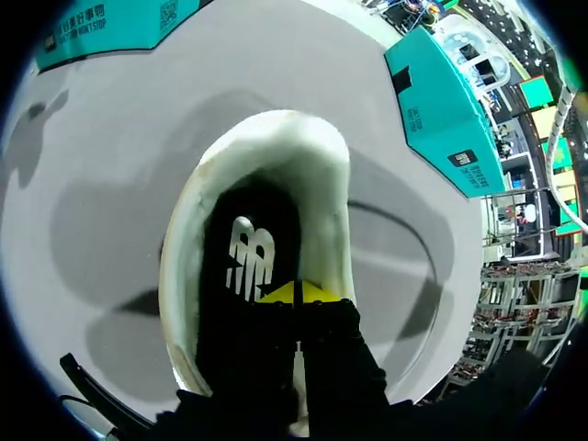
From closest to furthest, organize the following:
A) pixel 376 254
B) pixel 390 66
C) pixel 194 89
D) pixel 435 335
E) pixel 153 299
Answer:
pixel 153 299 → pixel 194 89 → pixel 376 254 → pixel 435 335 → pixel 390 66

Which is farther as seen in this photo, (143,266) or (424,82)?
(424,82)

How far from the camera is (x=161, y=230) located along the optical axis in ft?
0.406

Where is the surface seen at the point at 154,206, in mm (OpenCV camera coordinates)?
(-113, -4, 123)

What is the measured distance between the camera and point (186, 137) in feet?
0.459

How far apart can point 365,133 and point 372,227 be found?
0.400 feet

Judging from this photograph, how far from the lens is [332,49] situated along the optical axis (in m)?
0.244

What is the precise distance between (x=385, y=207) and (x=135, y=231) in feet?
0.862

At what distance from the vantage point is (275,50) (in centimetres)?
19.3

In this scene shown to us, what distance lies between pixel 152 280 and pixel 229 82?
7.87 inches

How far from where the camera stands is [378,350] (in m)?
0.198

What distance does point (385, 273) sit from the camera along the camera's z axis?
21.3cm

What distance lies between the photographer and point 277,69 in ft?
0.623

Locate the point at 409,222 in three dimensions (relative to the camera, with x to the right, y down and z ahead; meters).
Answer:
(0.158, 0.016, 0.246)

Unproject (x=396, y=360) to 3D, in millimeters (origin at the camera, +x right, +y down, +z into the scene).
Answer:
(157, 238, 213)

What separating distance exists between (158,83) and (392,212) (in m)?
0.315

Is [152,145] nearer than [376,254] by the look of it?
Yes

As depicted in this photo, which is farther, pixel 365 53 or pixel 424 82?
pixel 365 53

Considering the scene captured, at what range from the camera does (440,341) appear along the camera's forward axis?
288 millimetres

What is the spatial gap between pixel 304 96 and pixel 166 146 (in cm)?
15.8

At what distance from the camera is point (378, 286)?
0.206 meters

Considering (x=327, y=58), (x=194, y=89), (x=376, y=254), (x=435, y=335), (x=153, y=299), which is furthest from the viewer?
(x=435, y=335)

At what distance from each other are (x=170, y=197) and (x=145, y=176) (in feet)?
0.099
